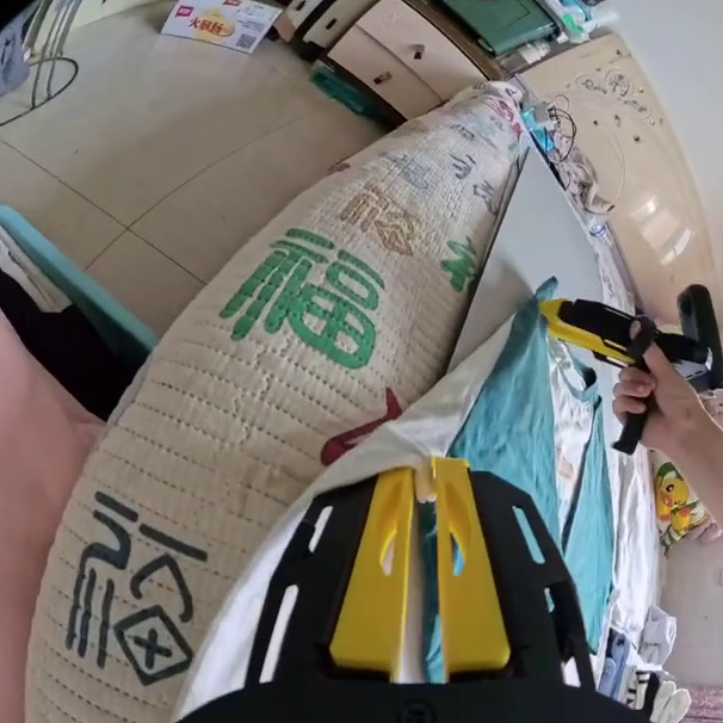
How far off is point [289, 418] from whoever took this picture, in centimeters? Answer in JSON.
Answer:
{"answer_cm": 20.0}
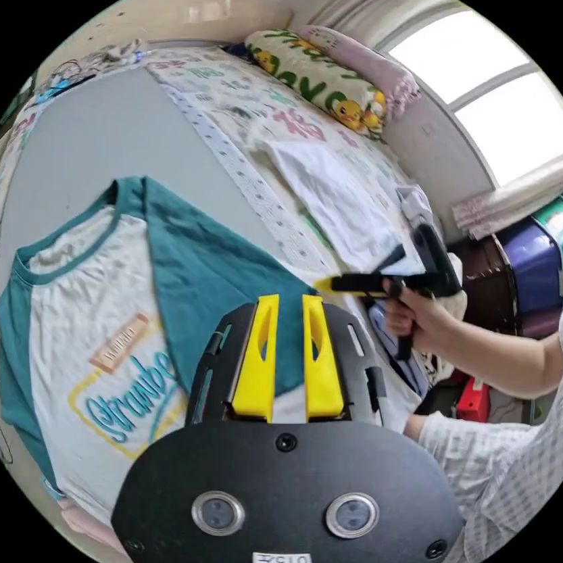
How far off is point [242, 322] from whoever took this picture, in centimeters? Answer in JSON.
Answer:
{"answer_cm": 9.6}
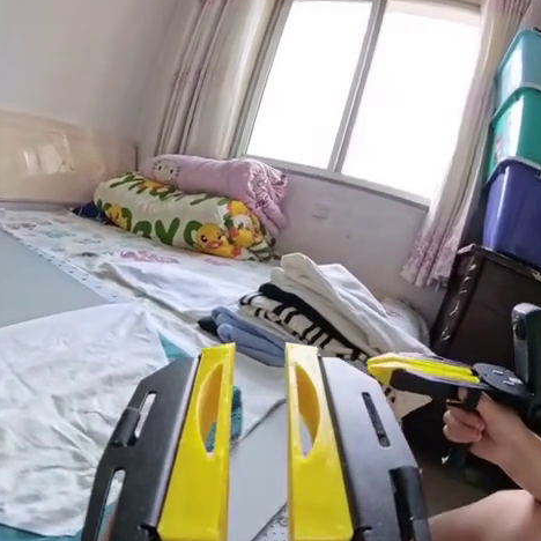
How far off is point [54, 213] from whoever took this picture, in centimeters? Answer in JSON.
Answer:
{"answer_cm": 197.3}
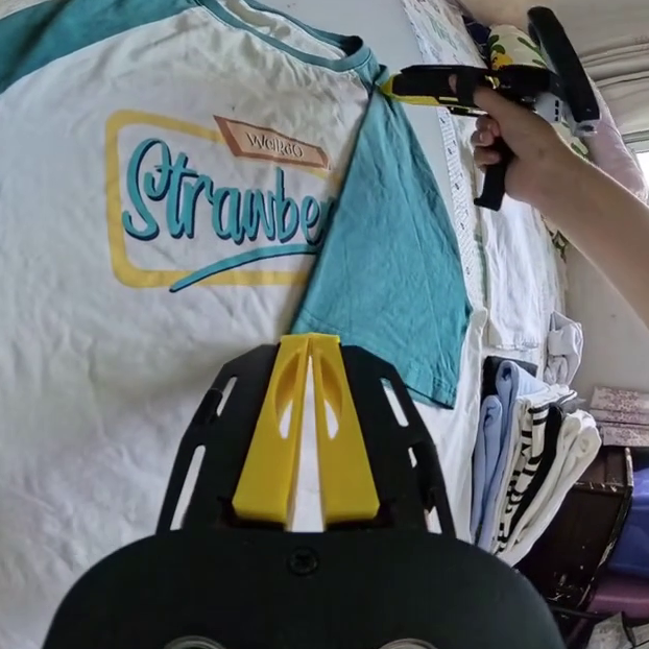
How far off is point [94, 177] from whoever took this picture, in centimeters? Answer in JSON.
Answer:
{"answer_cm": 13.5}
